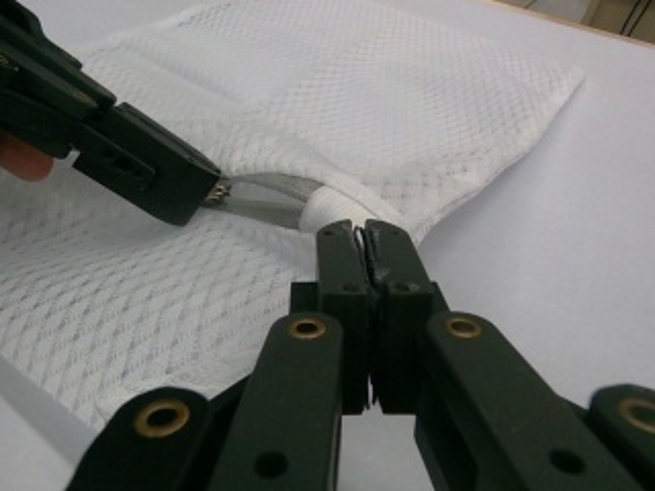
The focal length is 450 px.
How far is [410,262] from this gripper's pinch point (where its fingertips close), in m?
0.023

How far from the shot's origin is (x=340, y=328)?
0.073m

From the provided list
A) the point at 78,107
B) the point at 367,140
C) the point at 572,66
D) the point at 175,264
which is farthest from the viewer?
the point at 572,66

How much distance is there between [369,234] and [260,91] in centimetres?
21.3

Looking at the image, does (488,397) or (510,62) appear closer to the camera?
(488,397)

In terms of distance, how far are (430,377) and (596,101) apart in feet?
0.965

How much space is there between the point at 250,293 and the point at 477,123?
180 mm

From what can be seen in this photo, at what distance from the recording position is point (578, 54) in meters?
0.340

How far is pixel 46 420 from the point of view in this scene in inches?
5.67

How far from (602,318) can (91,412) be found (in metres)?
0.186

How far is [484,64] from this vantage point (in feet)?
1.057

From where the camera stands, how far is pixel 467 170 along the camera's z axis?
21.7 centimetres

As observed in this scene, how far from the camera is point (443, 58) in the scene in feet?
1.080

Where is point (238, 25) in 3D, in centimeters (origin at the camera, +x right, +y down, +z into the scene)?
(-7.3, -18.2, 36.8)

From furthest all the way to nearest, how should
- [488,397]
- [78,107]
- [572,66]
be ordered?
[572,66]
[78,107]
[488,397]

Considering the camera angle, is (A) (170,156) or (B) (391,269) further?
(A) (170,156)

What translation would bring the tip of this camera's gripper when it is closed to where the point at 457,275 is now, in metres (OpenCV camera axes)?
(0.044, 0.006, 0.074)

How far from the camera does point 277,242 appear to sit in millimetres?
181

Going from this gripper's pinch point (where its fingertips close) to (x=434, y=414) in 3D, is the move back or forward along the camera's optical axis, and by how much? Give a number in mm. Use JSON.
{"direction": "back", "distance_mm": 40}

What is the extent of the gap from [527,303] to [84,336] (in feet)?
0.553

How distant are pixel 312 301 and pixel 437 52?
30.5 cm

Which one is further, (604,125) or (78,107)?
(604,125)

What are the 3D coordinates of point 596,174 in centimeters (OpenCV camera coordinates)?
(14.4, -3.8, 23.5)

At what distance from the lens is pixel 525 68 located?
31.9 cm

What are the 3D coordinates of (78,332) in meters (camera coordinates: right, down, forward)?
(-0.090, 0.032, 0.161)

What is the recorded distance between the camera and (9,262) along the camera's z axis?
186 mm

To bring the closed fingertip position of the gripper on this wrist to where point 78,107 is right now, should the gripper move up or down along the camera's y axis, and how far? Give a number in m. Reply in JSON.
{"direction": "up", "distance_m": 0.049}
